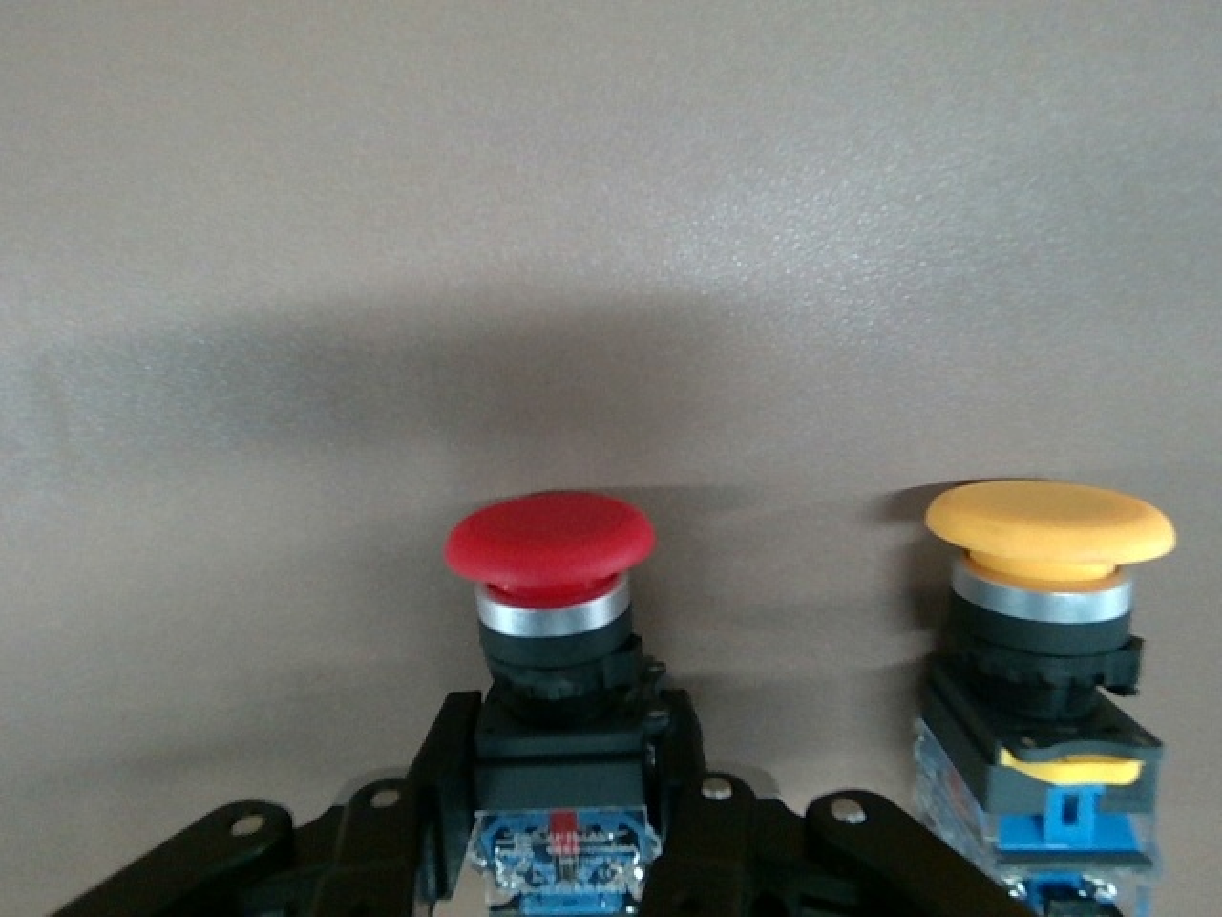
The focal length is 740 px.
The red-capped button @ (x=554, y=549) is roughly 37 mm across.
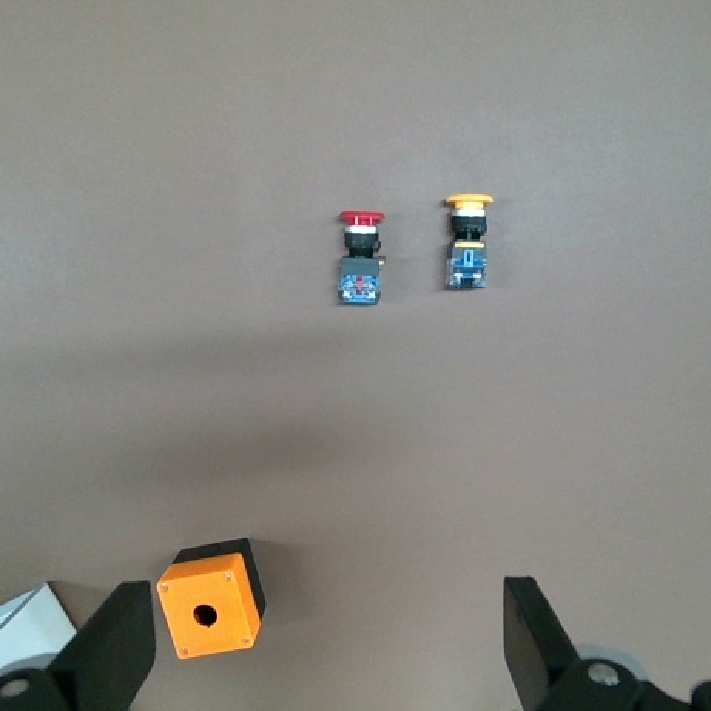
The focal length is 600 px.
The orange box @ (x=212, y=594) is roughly 91 mm across.
